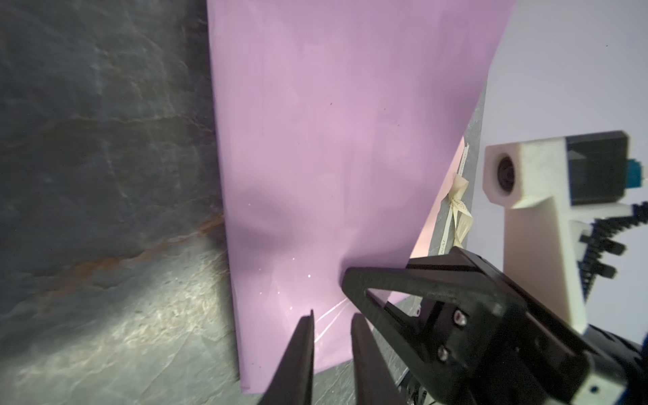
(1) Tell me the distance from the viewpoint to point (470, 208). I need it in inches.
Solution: approx. 22.3 inches
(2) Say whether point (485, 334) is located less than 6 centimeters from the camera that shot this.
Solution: no
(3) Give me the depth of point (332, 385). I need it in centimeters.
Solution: approx. 21.5 centimeters
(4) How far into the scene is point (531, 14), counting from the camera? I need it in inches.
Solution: approx. 20.5 inches
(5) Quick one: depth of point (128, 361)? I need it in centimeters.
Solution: approx. 10.1 centimeters
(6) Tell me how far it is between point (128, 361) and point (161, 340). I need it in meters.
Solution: approx. 0.013 meters
